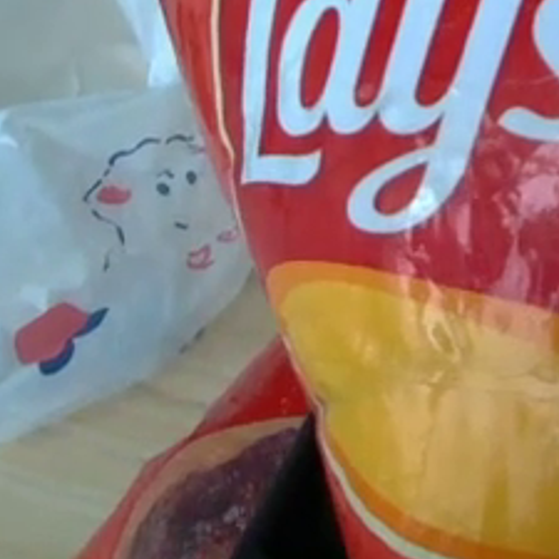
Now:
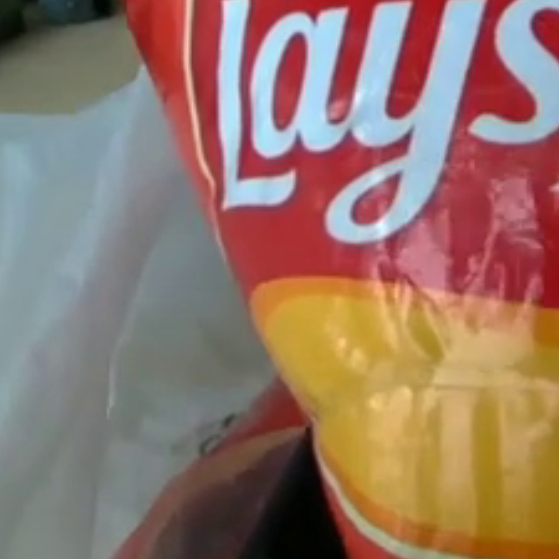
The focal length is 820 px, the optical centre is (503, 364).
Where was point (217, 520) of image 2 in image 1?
on the gripper
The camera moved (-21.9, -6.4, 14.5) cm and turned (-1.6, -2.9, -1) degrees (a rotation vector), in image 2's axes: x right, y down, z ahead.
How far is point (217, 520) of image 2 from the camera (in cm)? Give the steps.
Match in image 1: it moves with the camera, so can't triangulate
Depth by eye ≈ 10.4 cm
